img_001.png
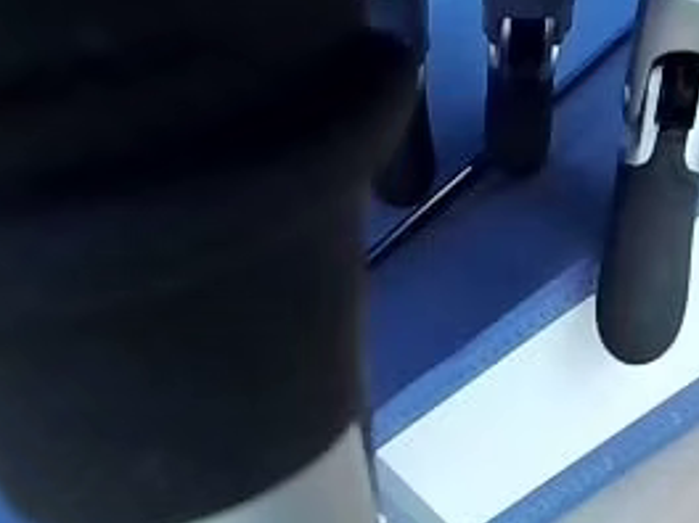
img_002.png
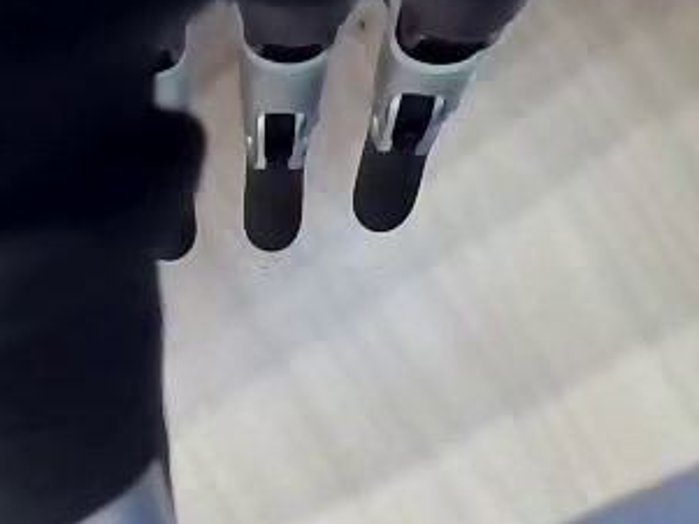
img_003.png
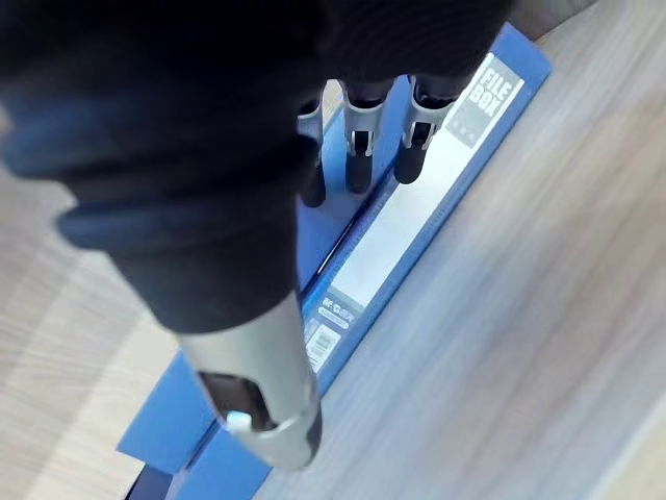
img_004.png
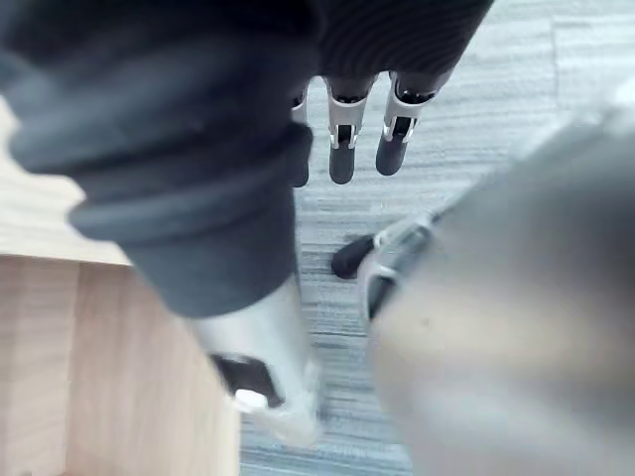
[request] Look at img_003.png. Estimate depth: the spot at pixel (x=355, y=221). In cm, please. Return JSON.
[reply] {"value_cm": 16.9}
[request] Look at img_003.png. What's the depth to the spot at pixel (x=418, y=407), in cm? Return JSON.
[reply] {"value_cm": 10.5}
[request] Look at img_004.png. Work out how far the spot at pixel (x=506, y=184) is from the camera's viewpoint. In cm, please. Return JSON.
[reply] {"value_cm": 11.6}
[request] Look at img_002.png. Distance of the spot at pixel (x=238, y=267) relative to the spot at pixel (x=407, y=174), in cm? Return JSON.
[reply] {"value_cm": 25.4}
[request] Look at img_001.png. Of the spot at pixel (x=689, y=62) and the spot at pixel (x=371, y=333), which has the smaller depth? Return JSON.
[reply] {"value": "spot at pixel (x=689, y=62)"}
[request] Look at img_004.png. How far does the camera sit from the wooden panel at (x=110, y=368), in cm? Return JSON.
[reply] {"value_cm": 60.6}
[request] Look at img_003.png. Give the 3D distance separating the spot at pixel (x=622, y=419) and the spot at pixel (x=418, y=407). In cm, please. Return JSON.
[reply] {"value_cm": 5.8}
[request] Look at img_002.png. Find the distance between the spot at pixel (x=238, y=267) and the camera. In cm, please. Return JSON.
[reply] {"value_cm": 41.0}
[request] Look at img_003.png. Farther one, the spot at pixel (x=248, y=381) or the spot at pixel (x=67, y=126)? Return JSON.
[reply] {"value": "spot at pixel (x=248, y=381)"}
